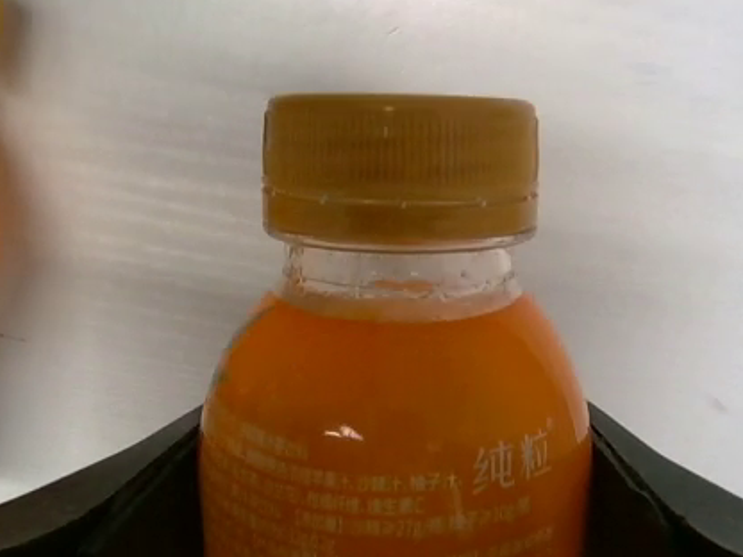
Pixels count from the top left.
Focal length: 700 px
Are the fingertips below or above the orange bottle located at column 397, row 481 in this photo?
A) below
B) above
B
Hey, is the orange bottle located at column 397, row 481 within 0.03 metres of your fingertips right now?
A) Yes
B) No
B
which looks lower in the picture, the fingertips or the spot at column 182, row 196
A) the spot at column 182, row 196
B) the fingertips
B
